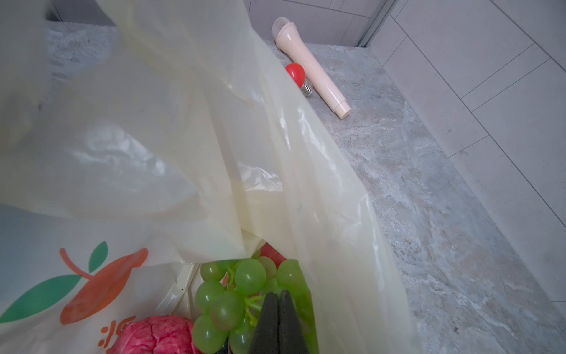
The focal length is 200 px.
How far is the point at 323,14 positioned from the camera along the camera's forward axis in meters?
0.497

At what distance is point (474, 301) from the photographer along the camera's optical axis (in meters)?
0.324

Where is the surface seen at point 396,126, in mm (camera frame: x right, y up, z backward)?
(283, 129, -462)

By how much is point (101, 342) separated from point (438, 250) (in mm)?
465

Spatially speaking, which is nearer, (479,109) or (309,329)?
(309,329)

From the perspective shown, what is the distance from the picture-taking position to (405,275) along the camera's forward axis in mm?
304

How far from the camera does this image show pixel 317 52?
1.572 ft

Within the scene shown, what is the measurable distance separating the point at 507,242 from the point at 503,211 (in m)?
0.062

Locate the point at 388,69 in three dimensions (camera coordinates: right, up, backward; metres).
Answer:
(0.322, 0.311, -0.564)

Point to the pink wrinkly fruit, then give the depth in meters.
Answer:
[156,335], 0.142 meters

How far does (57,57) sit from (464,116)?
0.753 m

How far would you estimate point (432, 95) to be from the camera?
49.2 centimetres

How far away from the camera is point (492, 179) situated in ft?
1.437

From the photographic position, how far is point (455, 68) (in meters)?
0.446

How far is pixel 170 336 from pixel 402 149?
19.56 inches

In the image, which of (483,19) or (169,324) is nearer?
(169,324)

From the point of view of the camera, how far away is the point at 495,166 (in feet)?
1.406

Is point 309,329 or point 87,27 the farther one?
point 87,27
